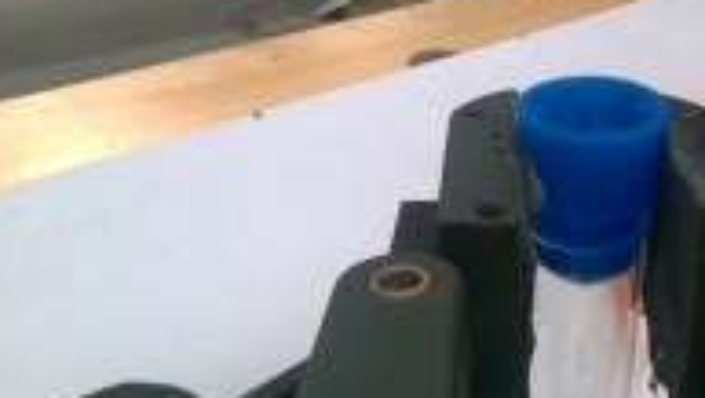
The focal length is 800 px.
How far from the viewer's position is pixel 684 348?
0.080 meters

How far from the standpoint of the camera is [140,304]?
0.321 m

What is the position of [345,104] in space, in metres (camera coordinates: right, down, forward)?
(-0.003, -0.052, 0.440)

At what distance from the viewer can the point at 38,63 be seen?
184.2 cm

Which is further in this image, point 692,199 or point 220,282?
point 220,282

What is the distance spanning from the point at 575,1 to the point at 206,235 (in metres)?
0.405

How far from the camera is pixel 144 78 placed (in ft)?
1.603

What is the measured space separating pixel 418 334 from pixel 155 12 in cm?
209.2

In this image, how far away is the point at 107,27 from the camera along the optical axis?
1983mm

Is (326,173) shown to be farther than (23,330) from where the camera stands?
Yes

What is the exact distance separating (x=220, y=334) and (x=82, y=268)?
66 mm

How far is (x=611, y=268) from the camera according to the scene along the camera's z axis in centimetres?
9.3

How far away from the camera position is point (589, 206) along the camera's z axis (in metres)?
0.091

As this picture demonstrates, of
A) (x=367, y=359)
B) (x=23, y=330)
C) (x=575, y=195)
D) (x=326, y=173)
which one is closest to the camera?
(x=367, y=359)

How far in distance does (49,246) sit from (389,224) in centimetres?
13.7

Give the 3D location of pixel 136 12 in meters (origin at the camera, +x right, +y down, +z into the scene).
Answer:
(-0.517, -0.460, 2.043)

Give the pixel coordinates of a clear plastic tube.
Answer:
(582,385)

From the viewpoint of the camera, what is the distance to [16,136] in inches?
17.17
